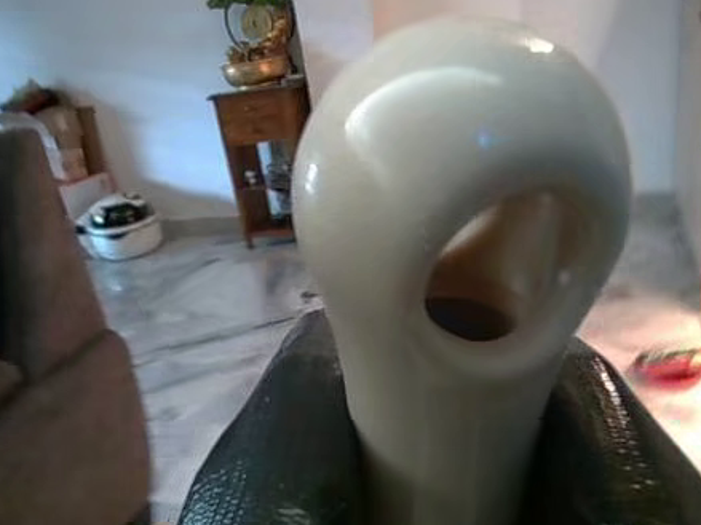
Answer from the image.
the surface at 400,415 observed depth - 61 millimeters
camera depth of the surface at 344,442 - 63 millimeters
direct distance the surface at 344,442–the surface at 519,513 - 26 millimeters
direct distance the surface at 393,461–the surface at 527,517 - 22 millimeters
